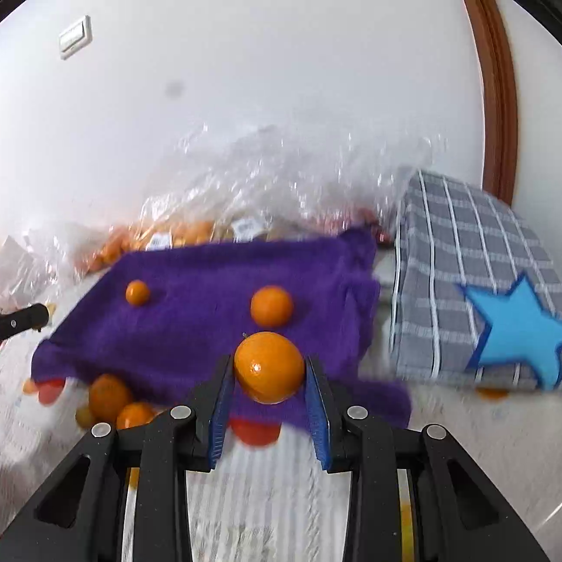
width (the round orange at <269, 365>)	2.9 cm
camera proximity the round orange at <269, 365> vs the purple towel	the round orange
